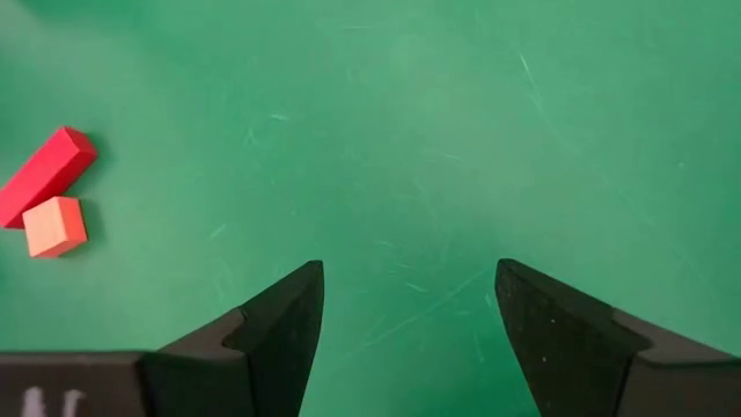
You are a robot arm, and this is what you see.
Input: Along the approach direction, how far must the gripper still advance to reach the red bar near (60,161)?
Output: About 142 millimetres, forward only.
Input: Sideways and up-down adjustment to point the claw at the red bar near (60,161)?
Output: Needs 215 millimetres left and 1 millimetre up to point at the red bar near (60,161).
